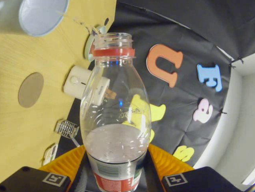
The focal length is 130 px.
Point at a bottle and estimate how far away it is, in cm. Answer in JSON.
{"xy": [115, 113], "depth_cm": 8.8}
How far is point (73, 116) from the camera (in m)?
0.79
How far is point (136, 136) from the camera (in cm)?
9.3
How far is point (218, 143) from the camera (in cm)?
124.3
